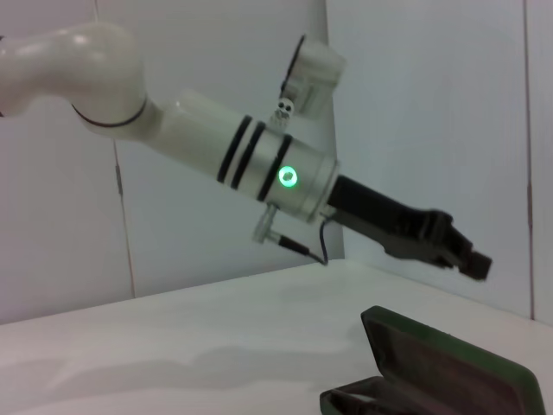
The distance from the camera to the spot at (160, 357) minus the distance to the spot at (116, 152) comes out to -18.2cm.
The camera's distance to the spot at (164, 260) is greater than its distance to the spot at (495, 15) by 19.4cm.
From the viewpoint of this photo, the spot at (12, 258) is 68.5cm away.
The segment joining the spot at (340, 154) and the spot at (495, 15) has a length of 35.5cm.
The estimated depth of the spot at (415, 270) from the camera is 77.4cm.
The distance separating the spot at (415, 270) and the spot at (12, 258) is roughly 55.3cm.
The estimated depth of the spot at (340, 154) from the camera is 89.3cm.
